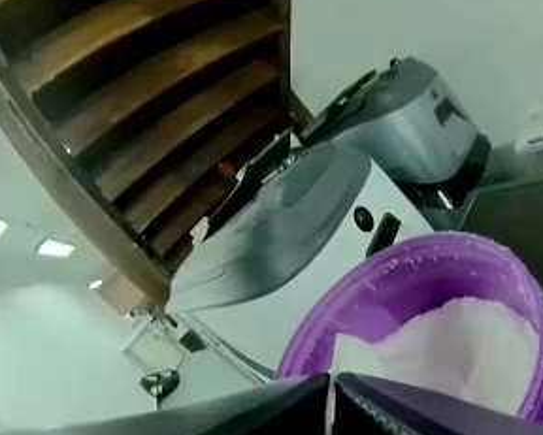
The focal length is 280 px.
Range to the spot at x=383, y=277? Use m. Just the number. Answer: 0.203
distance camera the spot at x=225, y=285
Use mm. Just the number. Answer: 475
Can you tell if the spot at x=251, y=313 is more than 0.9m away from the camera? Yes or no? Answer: No
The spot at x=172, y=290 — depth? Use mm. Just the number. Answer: 731
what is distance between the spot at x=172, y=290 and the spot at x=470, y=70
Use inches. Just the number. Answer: 55.9
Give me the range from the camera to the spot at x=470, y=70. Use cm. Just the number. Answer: 98.5
